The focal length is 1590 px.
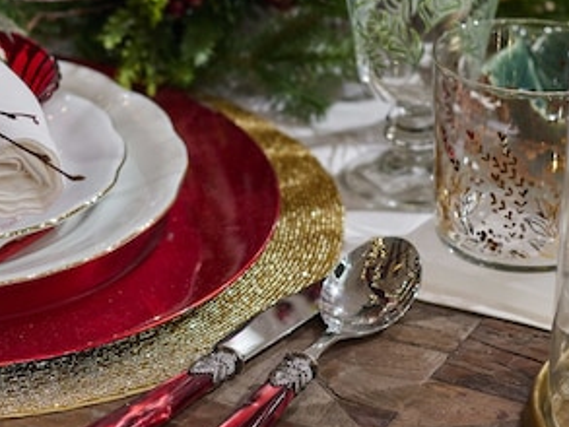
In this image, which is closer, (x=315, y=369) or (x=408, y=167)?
(x=315, y=369)

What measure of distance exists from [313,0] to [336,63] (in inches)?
2.4

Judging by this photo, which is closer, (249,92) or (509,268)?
(509,268)

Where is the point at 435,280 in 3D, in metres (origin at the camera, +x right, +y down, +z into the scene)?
(0.08, 0.04, 0.89)

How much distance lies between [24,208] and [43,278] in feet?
0.12

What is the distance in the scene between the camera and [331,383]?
786 mm

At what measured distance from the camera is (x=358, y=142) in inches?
42.1

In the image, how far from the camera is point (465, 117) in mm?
892

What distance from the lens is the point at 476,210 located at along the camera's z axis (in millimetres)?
906

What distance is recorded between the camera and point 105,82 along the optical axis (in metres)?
1.00

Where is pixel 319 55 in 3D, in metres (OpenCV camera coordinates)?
(0.02, -0.11, 1.11)

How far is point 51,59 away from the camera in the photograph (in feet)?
3.02

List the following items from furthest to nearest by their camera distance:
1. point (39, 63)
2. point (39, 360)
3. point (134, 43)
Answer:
point (134, 43)
point (39, 63)
point (39, 360)

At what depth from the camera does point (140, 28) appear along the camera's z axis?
1105mm

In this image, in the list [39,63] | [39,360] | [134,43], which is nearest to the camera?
[39,360]

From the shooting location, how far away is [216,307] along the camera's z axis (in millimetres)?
838

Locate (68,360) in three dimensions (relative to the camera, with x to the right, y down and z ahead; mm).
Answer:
(-107, 73, 791)

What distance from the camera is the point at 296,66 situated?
1.12 m

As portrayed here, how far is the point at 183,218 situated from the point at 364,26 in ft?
0.57

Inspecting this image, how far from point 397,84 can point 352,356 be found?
0.83 ft

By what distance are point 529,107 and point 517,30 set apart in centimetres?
10

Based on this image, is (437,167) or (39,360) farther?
(437,167)

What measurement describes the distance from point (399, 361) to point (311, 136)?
0.30 meters
